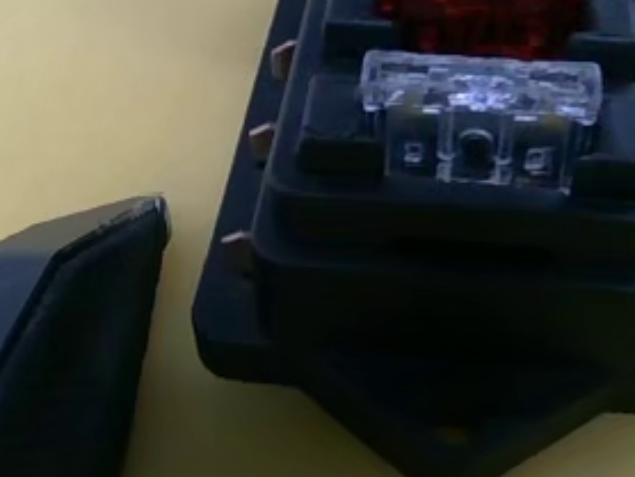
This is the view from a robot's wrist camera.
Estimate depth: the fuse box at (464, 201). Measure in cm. 7.5 centimeters.
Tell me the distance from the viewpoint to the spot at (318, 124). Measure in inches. 3.0 inches.
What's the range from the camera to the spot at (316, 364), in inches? 3.3 inches.
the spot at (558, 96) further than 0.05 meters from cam Yep.
